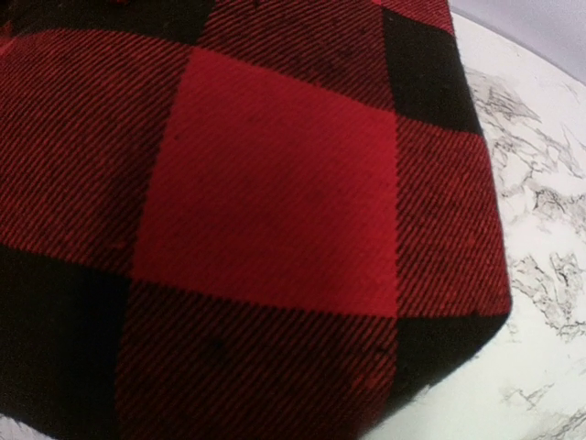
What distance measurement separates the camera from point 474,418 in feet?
0.317

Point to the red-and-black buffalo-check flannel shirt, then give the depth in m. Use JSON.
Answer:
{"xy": [266, 203], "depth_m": 0.046}

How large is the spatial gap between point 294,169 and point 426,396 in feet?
0.335

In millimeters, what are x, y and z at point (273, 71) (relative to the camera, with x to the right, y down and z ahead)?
(-4, -27, 50)

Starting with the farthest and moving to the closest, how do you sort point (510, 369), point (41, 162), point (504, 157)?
point (504, 157)
point (510, 369)
point (41, 162)

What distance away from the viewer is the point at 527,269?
11.3cm

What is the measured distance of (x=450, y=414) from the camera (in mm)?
97

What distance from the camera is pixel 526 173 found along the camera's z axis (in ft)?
0.408

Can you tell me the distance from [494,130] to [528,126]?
3.0cm

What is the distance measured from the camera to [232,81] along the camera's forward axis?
47 mm

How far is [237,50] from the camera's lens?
48 millimetres

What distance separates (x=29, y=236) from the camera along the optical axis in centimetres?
3.6

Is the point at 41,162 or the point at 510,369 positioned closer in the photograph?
the point at 41,162

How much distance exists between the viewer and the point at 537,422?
96 millimetres

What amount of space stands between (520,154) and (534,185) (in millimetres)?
17

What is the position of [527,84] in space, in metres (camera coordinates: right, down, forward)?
(0.141, -0.087, 0.141)

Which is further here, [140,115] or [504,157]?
[504,157]

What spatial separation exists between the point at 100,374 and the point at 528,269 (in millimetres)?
155
